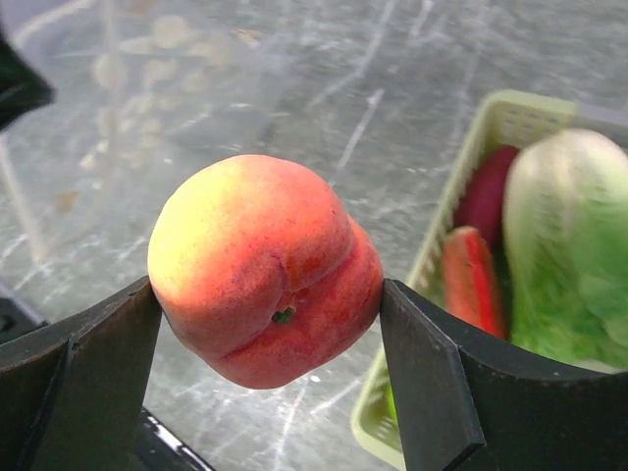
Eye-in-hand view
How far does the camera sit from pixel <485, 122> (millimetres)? 351 mm
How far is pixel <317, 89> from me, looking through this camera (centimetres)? 48.5 cm
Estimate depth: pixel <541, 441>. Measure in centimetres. 5.8 cm
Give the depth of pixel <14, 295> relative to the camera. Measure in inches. 21.7 in
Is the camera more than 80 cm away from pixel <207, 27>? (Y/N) N
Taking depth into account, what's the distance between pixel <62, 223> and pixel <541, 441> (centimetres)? 62.0 cm
